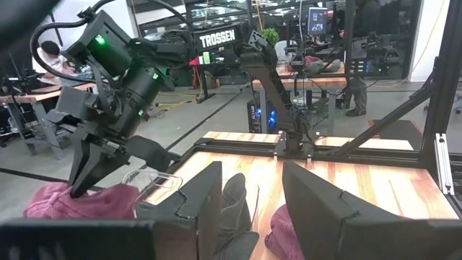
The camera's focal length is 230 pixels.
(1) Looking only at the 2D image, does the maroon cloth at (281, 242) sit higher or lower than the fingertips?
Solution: Lower.
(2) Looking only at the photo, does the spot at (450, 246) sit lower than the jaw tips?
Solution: Yes.
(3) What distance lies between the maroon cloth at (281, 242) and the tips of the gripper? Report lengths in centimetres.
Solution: 37 cm.
